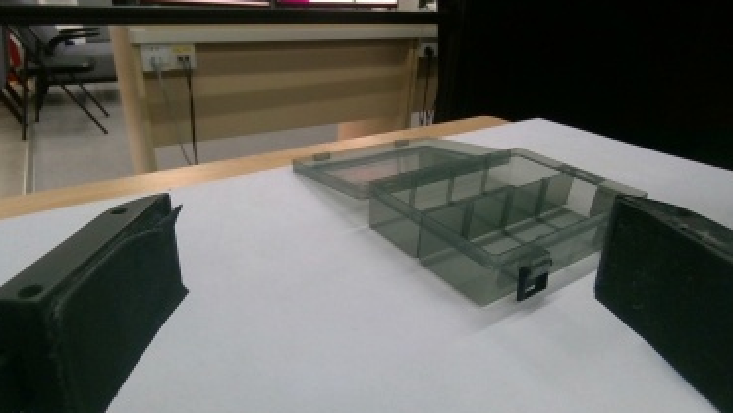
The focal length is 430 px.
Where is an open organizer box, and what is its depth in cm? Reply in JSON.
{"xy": [486, 211], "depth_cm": 34.5}
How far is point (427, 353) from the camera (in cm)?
23.9
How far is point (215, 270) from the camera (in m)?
0.305
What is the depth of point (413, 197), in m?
0.386
